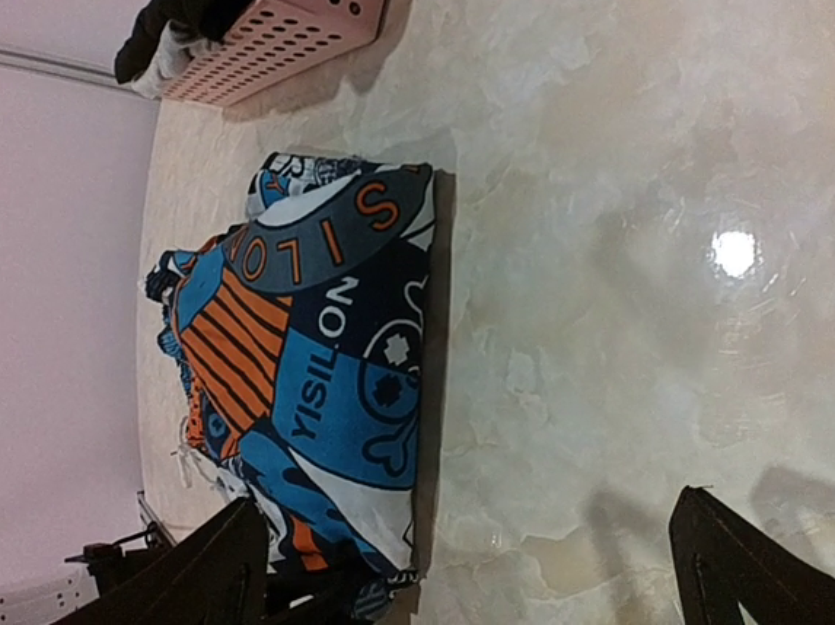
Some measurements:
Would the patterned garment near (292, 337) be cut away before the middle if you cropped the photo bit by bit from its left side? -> yes
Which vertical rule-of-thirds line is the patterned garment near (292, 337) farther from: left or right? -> right
